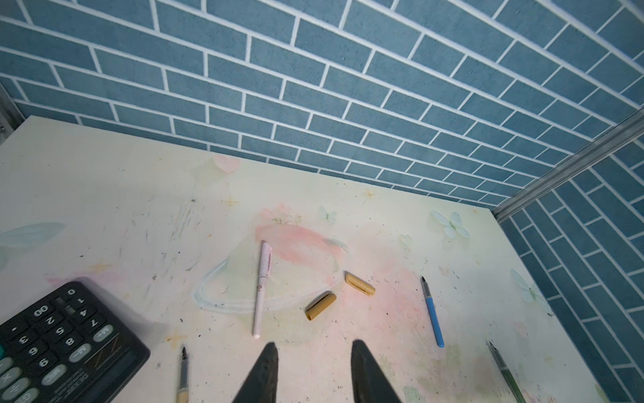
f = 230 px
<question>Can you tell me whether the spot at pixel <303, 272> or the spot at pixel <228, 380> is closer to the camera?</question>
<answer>The spot at pixel <228, 380>.</answer>
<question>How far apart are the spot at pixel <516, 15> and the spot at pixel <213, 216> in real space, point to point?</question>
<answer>55.6 centimeters.</answer>
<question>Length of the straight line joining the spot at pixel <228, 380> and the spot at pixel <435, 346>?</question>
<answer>34.3 centimeters.</answer>
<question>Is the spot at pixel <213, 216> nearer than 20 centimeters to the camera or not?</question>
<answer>No.</answer>
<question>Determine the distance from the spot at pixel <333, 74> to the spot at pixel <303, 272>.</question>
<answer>31.8 centimeters.</answer>
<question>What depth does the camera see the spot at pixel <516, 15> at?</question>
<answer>34.0 centimeters.</answer>
